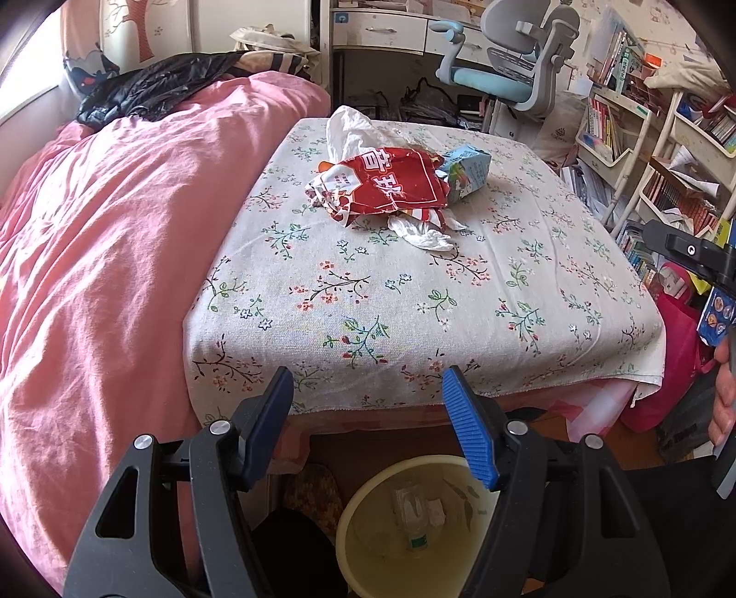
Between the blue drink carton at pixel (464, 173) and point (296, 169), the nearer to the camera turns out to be the blue drink carton at pixel (464, 173).
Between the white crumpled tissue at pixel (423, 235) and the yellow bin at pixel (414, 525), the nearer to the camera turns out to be the white crumpled tissue.
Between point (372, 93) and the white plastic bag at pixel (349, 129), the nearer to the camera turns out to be the white plastic bag at pixel (349, 129).
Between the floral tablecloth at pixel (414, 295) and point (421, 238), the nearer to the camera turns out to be the floral tablecloth at pixel (414, 295).
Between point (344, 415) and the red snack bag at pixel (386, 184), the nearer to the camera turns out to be the red snack bag at pixel (386, 184).
